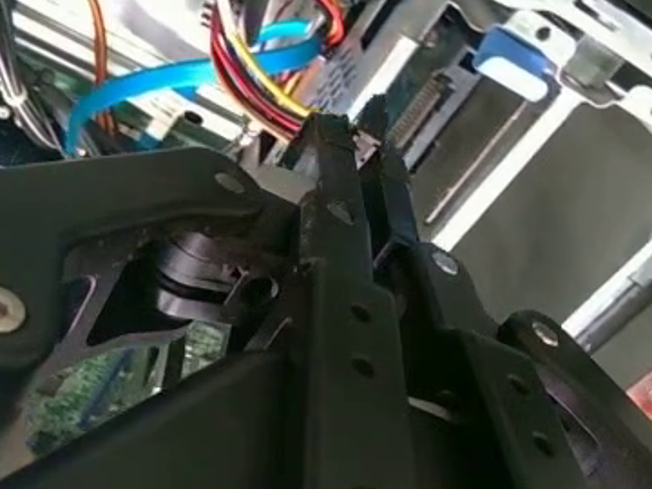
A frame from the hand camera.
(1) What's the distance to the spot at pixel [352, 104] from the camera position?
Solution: 18.1 cm
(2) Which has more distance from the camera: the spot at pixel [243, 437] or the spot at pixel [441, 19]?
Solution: the spot at pixel [441, 19]
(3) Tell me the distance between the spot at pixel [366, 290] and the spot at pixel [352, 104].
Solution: 9.4 cm
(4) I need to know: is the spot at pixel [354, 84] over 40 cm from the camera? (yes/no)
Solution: no
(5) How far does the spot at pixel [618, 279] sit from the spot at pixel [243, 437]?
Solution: 14.2 cm
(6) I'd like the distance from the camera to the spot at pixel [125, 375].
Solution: 37.9 cm
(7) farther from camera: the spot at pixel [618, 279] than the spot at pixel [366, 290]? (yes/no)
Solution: yes
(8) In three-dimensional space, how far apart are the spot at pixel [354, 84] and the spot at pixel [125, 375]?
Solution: 24.7 cm
